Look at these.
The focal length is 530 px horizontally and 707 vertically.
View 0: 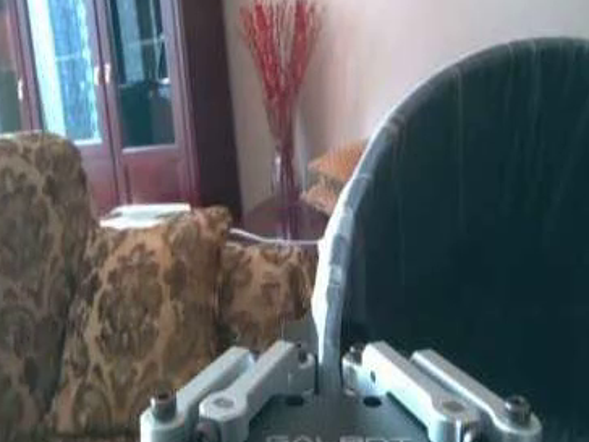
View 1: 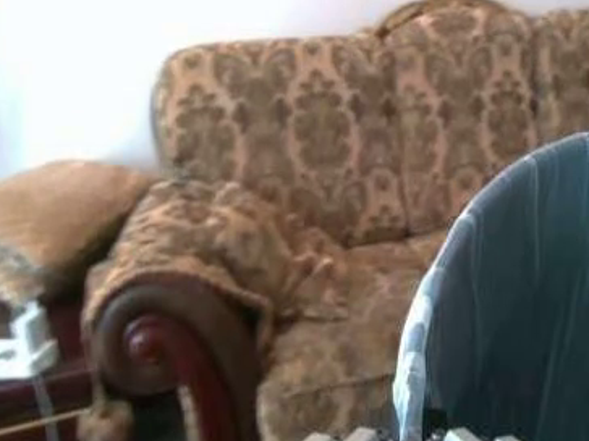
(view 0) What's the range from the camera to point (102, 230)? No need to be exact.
Around 1.4 metres.
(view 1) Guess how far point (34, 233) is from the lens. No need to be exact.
Around 1.5 metres.
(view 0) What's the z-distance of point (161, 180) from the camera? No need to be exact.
Around 2.5 metres.
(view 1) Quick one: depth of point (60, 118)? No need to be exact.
Around 1.9 metres.
